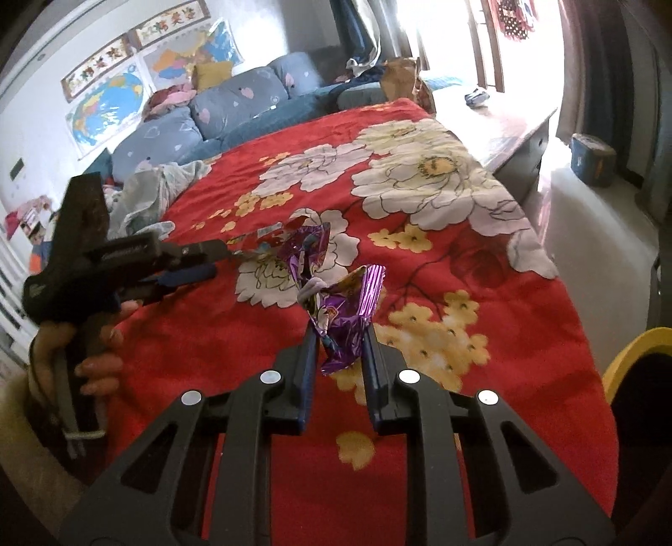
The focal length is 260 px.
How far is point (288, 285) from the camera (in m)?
0.19
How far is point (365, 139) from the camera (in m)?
0.36
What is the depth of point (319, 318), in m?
0.11
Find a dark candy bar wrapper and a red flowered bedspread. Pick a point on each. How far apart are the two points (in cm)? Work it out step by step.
Dark candy bar wrapper: at (339, 310), depth: about 11.4 cm
Red flowered bedspread: at (477, 310), depth: about 13.3 cm
Difference in the image plane: about 8.0 cm
Depth difference = 13.3 - 11.4 = 1.9 cm
Distance = sqrt(difference in the image plane^2 + depth difference^2) = sqrt(8.0^2 + 1.9^2) = 8.2 cm
